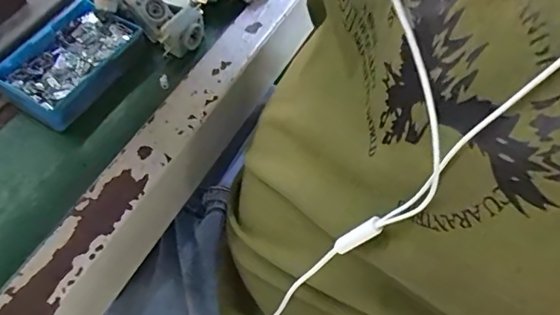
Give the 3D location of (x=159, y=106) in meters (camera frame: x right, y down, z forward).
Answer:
(-0.101, -0.042, 0.387)

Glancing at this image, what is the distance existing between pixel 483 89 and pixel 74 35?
1.210 ft

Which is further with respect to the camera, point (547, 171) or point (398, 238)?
point (398, 238)

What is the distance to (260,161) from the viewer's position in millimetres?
315

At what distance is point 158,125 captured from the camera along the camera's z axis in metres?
0.375

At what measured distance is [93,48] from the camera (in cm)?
40.7

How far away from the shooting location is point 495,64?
5.96 inches

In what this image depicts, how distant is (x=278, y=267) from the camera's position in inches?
11.44

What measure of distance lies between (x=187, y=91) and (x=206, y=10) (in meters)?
0.100

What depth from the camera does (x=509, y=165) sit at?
147mm

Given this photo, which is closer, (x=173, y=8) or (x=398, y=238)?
(x=398, y=238)

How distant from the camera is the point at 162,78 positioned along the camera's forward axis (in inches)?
16.11

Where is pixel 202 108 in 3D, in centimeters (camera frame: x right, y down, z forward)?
(-6.5, -4.0, 38.8)

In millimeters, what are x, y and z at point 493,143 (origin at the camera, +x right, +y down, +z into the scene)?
(65, -4, 151)

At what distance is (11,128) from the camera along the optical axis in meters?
0.367

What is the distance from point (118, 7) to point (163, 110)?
0.108 meters

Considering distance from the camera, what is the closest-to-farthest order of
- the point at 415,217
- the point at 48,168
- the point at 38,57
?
the point at 415,217 < the point at 48,168 < the point at 38,57

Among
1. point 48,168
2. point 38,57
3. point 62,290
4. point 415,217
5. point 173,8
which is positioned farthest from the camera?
point 173,8

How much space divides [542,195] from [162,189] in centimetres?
27.7

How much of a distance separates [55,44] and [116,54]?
5.8 centimetres

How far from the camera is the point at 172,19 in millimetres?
417

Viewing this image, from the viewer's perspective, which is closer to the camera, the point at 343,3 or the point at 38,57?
the point at 343,3

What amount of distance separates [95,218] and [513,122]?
27.5 cm
